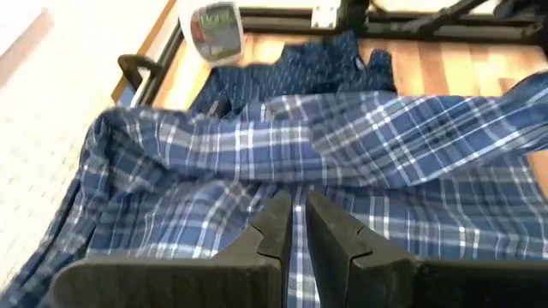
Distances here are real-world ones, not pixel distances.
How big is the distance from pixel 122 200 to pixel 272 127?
22.8 cm

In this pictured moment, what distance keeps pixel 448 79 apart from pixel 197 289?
0.610 metres

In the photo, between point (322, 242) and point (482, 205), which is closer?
point (322, 242)

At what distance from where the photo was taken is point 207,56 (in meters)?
0.538

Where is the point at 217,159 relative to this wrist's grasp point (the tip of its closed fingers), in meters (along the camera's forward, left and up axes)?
(0.257, 0.087, 0.015)

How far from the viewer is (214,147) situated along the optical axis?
37.1 centimetres

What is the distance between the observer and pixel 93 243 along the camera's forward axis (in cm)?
35.9

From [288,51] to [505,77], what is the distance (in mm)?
408

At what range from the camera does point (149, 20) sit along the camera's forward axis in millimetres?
668

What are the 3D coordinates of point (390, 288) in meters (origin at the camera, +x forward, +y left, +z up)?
(0.044, -0.018, -0.021)

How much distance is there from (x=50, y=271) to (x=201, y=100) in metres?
0.333

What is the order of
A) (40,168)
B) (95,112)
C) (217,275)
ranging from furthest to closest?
(95,112) → (40,168) → (217,275)

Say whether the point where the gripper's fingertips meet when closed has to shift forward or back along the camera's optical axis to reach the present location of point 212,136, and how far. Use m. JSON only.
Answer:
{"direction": "forward", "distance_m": 0.267}

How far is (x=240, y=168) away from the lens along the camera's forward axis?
36.3cm

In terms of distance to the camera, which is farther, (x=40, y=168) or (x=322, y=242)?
(x=40, y=168)

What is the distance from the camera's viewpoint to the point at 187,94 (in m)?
0.532

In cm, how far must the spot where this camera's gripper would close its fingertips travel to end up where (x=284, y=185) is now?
26.8

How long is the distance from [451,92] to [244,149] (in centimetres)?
40.1

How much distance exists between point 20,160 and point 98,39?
1.427 ft

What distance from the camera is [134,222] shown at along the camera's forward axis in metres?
0.375

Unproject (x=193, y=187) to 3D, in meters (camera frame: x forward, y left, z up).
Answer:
(0.354, 0.105, -0.040)

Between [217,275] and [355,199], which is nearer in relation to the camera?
[217,275]

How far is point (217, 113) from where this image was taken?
0.477 meters

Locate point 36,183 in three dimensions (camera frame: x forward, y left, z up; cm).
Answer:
(35.0, 30.6, -3.4)

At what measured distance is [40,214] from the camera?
1.191 feet

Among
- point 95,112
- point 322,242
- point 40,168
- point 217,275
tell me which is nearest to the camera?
point 217,275

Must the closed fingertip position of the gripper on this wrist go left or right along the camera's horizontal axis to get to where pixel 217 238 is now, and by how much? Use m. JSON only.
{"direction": "left", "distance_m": 0.072}
